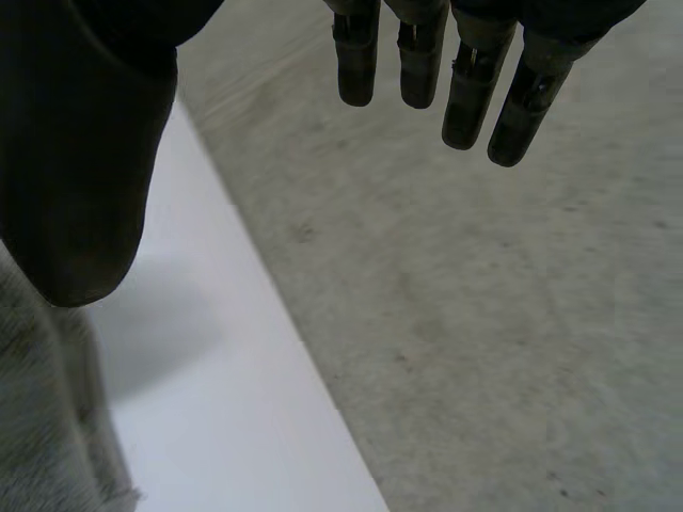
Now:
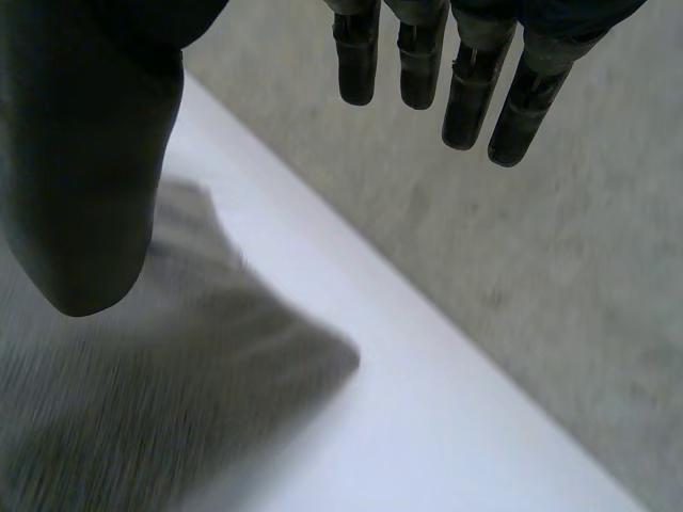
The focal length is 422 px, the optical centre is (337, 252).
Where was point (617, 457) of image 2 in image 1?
[361, 415]
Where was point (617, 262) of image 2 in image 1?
[427, 230]
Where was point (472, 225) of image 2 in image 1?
[308, 146]
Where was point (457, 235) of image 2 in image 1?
[289, 151]
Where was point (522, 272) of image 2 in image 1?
[339, 211]
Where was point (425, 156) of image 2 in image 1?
[286, 52]
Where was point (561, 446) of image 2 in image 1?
[309, 391]
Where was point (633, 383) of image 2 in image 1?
[399, 350]
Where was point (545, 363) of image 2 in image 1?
[329, 310]
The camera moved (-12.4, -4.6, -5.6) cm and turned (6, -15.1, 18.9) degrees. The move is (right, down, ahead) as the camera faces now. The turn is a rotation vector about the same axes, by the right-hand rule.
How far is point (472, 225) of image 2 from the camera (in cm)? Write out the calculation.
Match in image 1: (308, 146)
Lens distortion: small
With the camera's turn undone = (308, 146) rotated by (-6, 15.1, -18.9) degrees = (392, 188)
Disparity in x = 392 - 472 = -80 px
Pixels from centre = 392 - 337 = 55 px
Depth = (focal length × move right - pixels from centre × move ahead) / disparity = (422 × (-12.4) - 55 × (-5.6)) / (-80) = (-5232.8 - (-308)) / (-80) = -4924.8 / (-80) = 61.6 cm
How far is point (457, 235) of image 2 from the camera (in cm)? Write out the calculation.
Match in image 1: (289, 151)
Lens distortion: small
With the camera's turn undone = (289, 151) rotated by (-6, 15.1, -18.9) degrees = (376, 199)
Disparity in x = 376 - 457 = -81 px
Pixels from centre = 376 - 337 = 39 px
Depth = (focal length × move right - pixels from centre × move ahead) / disparity = (422 × (-12.4) - 39 × (-5.6)) / (-81) = (-5232.8 - (-218.4)) / (-81) = -5014.4 / (-81) = 61.9 cm
